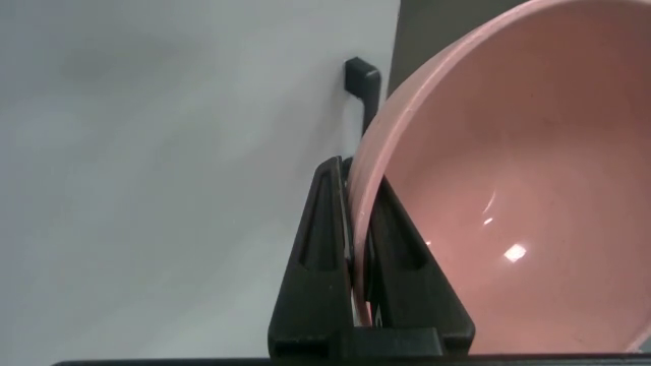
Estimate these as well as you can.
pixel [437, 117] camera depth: 13.2 cm
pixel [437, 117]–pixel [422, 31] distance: 13.1 cm
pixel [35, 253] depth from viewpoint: 15.3 cm
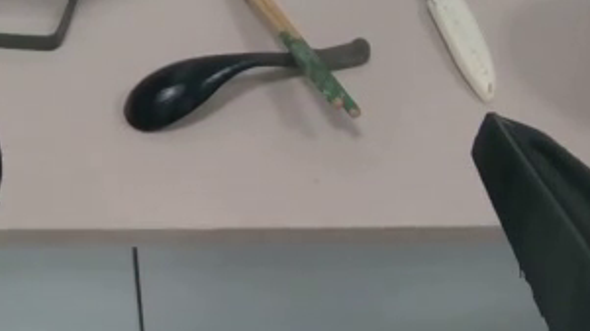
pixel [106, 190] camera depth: 34.0 cm
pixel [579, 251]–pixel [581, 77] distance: 39.5 cm
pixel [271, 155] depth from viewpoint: 37.2 cm
